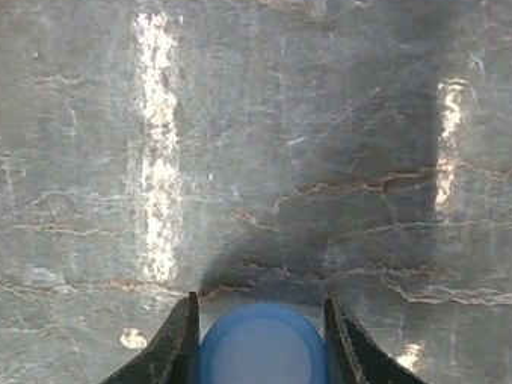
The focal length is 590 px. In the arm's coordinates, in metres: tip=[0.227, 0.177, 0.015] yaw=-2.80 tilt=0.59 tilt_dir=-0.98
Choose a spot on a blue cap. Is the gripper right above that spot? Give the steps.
Blue cap: at (265, 353)
Spot straight below the gripper: (268, 314)
Error right in the picture ≈ 0.002 m
Error up in the picture ≈ -0.001 m
Picture right, in the arm's axes = (cos(yaw), sin(yaw)) = (cos(-2.80), sin(-2.80)) = (-0.942, -0.335)
Picture up, in the arm's axes = (-sin(yaw), cos(yaw)) = (0.335, -0.942)
Move = error right * picture right + error up * picture up = 0.002 * (-0.942, -0.335) + (-0.001) * (0.335, -0.942) = (-0.002, 0.000) m
Target = tip + move = (0.227, 0.177) + (-0.002, 0.000) = (0.225, 0.177) m
Distance to move = sqrt((-0.002)^2 + 0.000^2) = 0.002 m
Lined up (within 0.02 m)? 0.002 < 0.02, so yes
